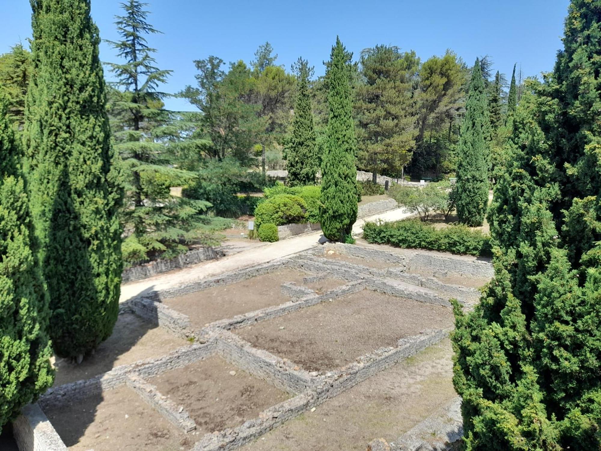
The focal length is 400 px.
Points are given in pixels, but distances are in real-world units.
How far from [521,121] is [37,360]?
25.7ft

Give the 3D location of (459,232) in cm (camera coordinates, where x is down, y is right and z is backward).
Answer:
(35, 778, -1977)

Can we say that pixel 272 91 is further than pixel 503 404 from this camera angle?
Yes

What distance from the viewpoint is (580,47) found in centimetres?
450

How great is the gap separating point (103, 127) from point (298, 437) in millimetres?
8006

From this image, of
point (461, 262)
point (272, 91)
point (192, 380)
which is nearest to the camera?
point (192, 380)

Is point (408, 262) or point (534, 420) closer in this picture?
point (534, 420)

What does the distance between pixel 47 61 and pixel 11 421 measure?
24.1 feet

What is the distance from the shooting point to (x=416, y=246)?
20781mm

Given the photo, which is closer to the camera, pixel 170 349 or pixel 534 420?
pixel 534 420

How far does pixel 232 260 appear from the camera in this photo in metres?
19.4

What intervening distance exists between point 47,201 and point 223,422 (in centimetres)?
600

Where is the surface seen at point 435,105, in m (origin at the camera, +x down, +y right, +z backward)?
(-13.43, 15.18, -45.22)

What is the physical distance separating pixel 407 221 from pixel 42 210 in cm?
1886

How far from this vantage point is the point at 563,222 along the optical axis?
15.0 feet

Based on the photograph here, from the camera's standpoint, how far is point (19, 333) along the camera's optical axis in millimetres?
6027

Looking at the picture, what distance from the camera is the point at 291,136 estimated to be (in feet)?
99.1

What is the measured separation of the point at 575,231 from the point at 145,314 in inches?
476

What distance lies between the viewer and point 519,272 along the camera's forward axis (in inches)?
183

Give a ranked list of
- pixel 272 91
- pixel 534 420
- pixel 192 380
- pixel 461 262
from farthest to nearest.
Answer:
pixel 272 91
pixel 461 262
pixel 192 380
pixel 534 420

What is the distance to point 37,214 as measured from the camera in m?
8.81

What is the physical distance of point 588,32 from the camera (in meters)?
4.47

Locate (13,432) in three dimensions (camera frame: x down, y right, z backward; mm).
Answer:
(3597, -4974, -7000)
